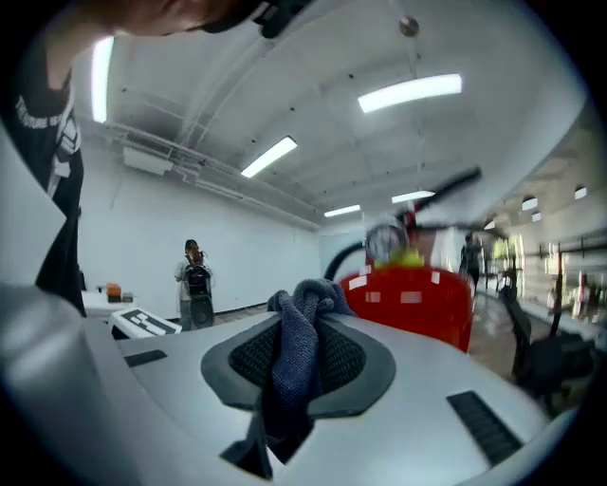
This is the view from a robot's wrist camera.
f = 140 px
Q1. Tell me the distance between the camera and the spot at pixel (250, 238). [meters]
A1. Approx. 3.89 metres

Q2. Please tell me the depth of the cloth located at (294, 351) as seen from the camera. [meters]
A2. Approx. 0.08 metres

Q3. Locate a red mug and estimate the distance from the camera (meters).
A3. Not found

